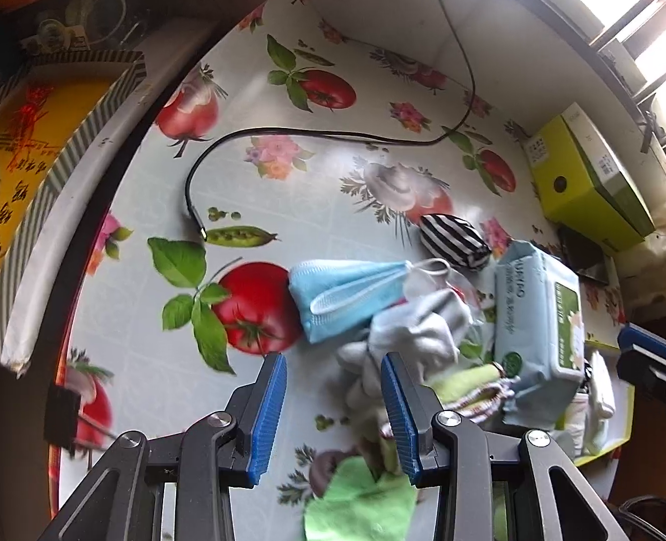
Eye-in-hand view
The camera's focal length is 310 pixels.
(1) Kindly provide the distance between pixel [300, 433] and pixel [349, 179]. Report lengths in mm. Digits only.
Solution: 213
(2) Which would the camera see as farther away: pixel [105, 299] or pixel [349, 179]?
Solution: pixel [349, 179]
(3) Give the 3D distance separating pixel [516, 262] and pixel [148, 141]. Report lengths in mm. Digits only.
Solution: 337
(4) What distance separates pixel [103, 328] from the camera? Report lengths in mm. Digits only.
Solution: 168
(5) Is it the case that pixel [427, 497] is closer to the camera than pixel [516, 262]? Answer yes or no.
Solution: Yes
